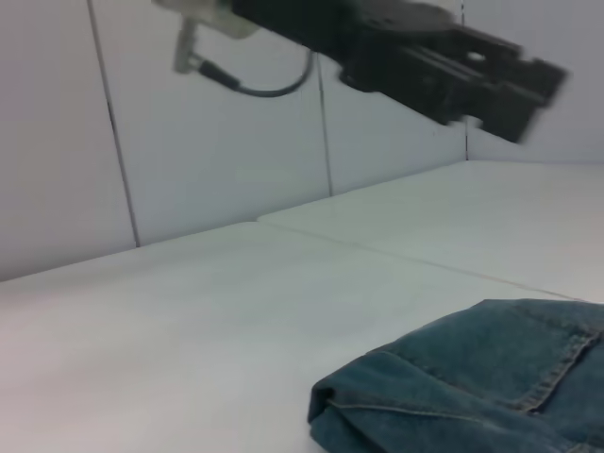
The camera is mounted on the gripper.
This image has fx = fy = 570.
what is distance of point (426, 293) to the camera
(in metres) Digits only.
0.575
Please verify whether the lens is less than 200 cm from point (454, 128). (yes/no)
Yes
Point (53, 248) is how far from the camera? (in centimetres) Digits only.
84.1
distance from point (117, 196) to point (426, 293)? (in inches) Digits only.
20.6
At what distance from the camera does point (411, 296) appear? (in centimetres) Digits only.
57.3
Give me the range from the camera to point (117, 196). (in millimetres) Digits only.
880
